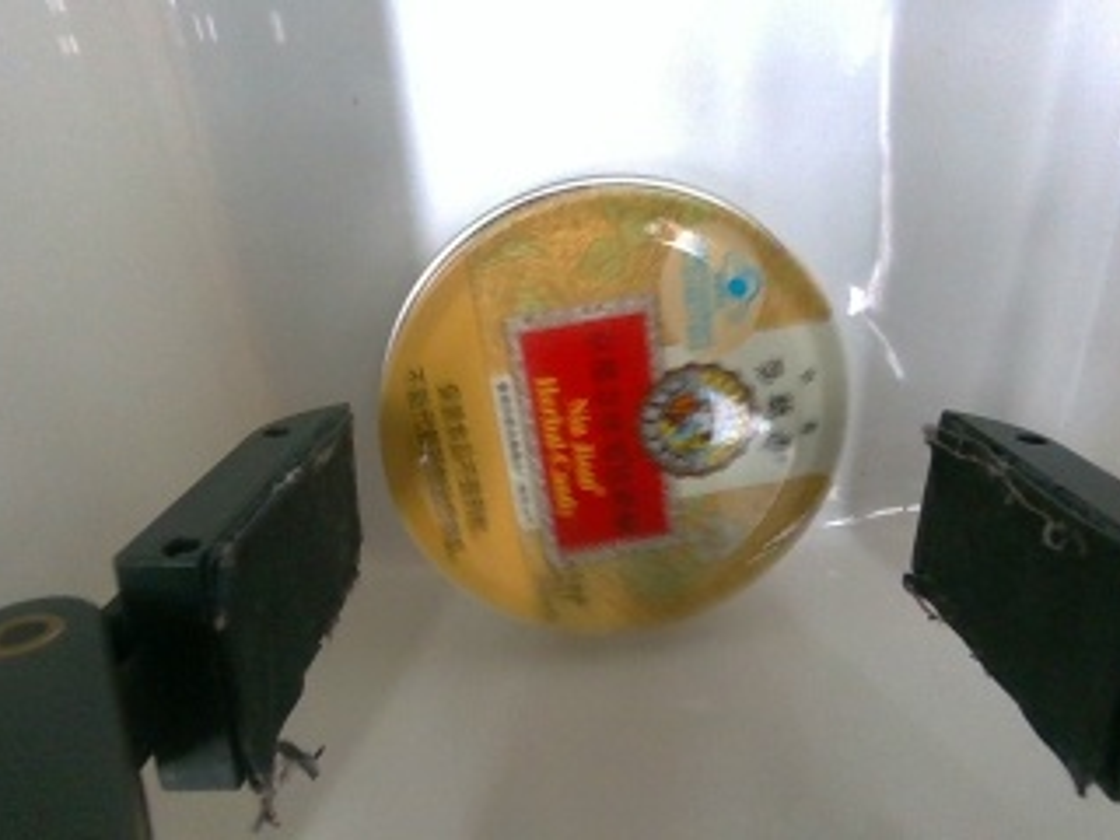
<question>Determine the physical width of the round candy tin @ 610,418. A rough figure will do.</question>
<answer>~7 cm</answer>
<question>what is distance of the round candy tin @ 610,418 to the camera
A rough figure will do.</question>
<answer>~11 cm</answer>
